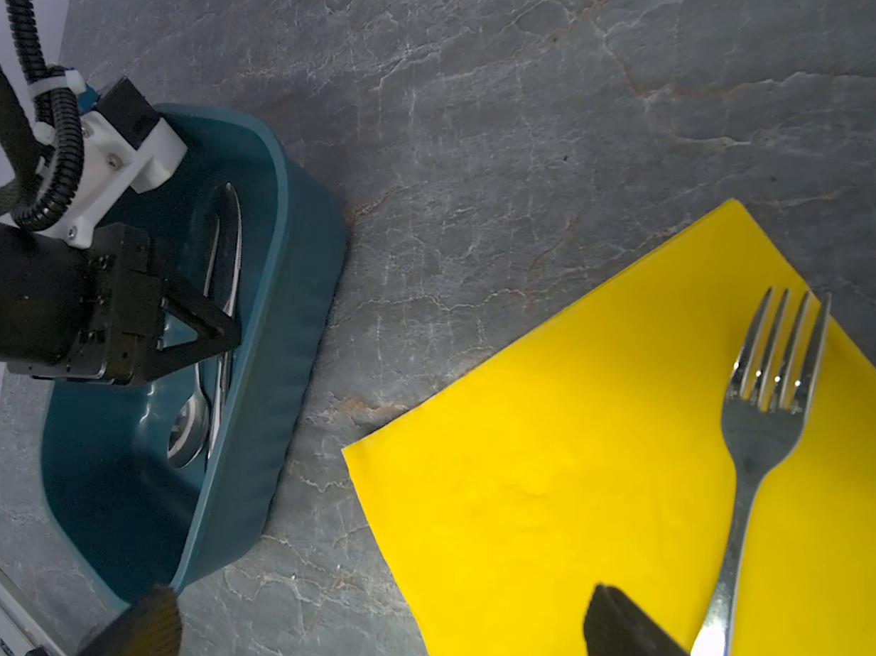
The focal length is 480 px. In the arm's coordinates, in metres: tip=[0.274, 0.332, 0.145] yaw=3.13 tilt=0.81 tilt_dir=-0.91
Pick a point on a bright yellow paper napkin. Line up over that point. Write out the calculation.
Bright yellow paper napkin: at (551, 482)
Where the gripper would land: (544, 503)
Error right in the picture: about 0.003 m
Error up in the picture: about 0.008 m
Picture right, in the arm's axes = (cos(yaw), sin(yaw)) = (cos(3.13), sin(3.13)) = (-1.000, 0.012)
Picture up, in the arm's axes = (-sin(yaw), cos(yaw)) = (-0.012, -1.000)
Move = error right * picture right + error up * picture up = 0.003 * (-1.000, 0.012) + 0.008 * (-0.012, -1.000) = (-0.003, -0.008) m
New position = tip + move = (0.274, 0.332) + (-0.003, -0.008) = (0.271, 0.324) m
Distance to move = sqrt((-0.003)^2 + (-0.008)^2) = 0.009 m
Lined up before moving (within 0.02 m)? 0.009 < 0.02, so yes
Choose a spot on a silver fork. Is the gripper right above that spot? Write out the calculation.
Silver fork: at (764, 419)
Where the gripper would land: (544, 503)
Error right in the picture: about 0.077 m
Error up in the picture: about 0.033 m
Picture right, in the arm's axes = (cos(yaw), sin(yaw)) = (cos(3.13), sin(3.13)) = (-1.000, 0.012)
Picture up, in the arm's axes = (-sin(yaw), cos(yaw)) = (-0.012, -1.000)
Move = error right * picture right + error up * picture up = 0.077 * (-1.000, 0.012) + 0.033 * (-0.012, -1.000) = (-0.077, -0.032) m
New position = tip + move = (0.274, 0.332) + (-0.077, -0.032) = (0.197, 0.300) m
Distance to move = sqrt((-0.077)^2 + (-0.032)^2) = 0.083 m
Lined up (within 0.02 m)? 0.083 >= 0.02, so no
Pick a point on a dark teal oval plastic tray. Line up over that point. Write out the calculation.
Dark teal oval plastic tray: at (153, 523)
Where the gripper would land: (544, 503)
Error right in the picture: about -0.246 m
Error up in the picture: about -0.031 m
Picture right, in the arm's axes = (cos(yaw), sin(yaw)) = (cos(3.13), sin(3.13)) = (-1.000, 0.012)
Picture up, in the arm's axes = (-sin(yaw), cos(yaw)) = (-0.012, -1.000)
Move = error right * picture right + error up * picture up = -0.246 * (-1.000, 0.012) + (-0.031) * (-0.012, -1.000) = (0.246, 0.028) m
New position = tip + move = (0.274, 0.332) + (0.246, 0.028) = (0.520, 0.360) m
Distance to move = sqrt(0.246^2 + 0.028^2) = 0.248 m
Lined up before moving (within 0.02 m)? 0.248 >= 0.02, so no
